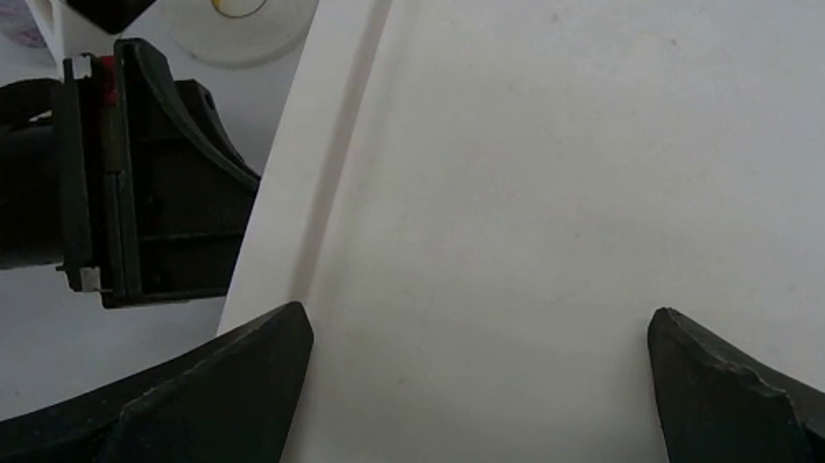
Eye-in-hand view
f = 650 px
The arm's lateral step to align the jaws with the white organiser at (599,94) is 1.2 inches to the right.
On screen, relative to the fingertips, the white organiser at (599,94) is higher.
